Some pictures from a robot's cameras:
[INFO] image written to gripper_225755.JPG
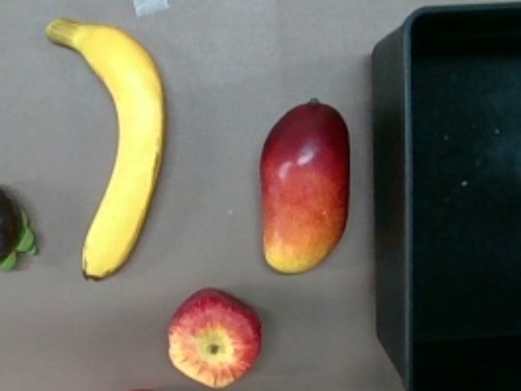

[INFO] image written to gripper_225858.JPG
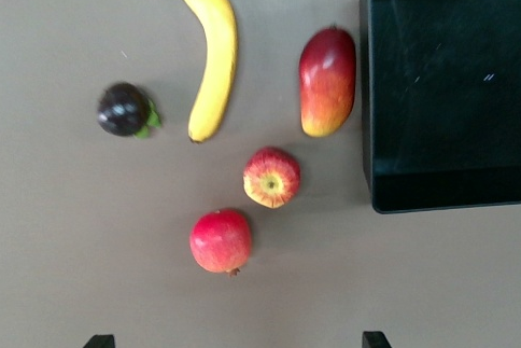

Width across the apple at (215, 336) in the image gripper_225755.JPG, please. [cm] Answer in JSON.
{"value_cm": 6.6}

